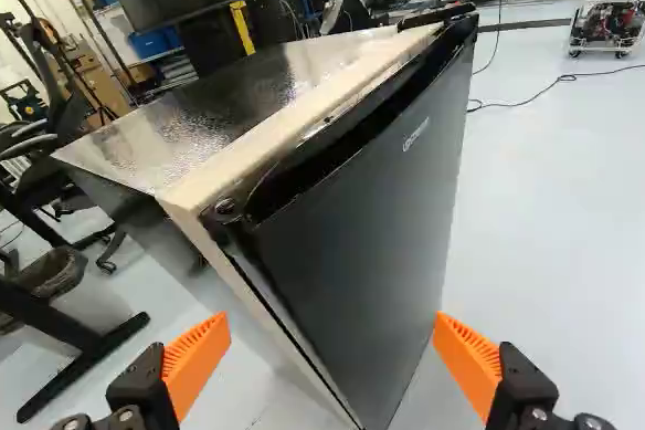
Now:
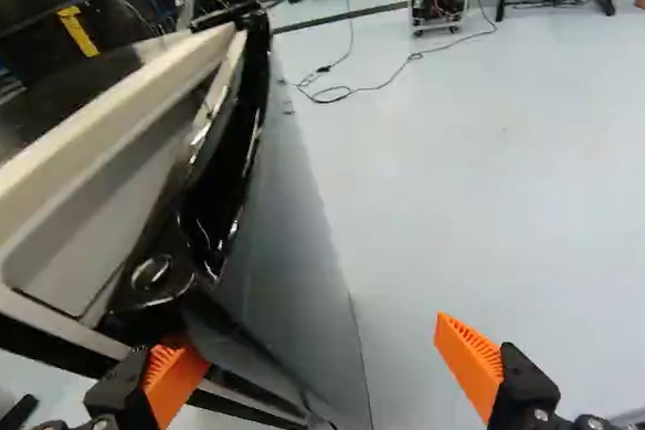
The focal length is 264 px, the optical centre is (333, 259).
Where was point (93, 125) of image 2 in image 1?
[342, 99]
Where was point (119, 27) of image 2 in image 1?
[274, 23]
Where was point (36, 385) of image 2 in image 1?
[152, 305]
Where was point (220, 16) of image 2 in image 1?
[426, 16]
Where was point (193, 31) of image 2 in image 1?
[400, 29]
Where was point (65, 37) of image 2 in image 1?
[232, 26]
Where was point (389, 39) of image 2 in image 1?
[539, 56]
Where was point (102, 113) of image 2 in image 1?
[349, 89]
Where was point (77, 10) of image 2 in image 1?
[244, 4]
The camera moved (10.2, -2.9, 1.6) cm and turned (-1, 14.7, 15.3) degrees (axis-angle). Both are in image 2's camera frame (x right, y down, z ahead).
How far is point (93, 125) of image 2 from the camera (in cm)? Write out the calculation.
Same point in image 1: (342, 99)
Lens distortion: small
Corrected for the turn = (342, 99) rotated by (1, -14.7, -15.3) degrees = (227, 98)
Shift in x = 227 - 93 = 134 px
Pixels from centre = 227 - 333 = -106 px
Depth = (focal length · move right - pixels from centre · move ahead) / shift = (264 · 10.2 - (-106) · 1.6) / 134 = (2692.8 - (-169.6)) / 134 = 2862.4 / 134 = 21.4 cm
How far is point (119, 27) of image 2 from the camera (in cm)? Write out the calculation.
Same point in image 1: (274, 23)
Lens distortion: too large to triangulate
Depth ≈ 303.8 cm
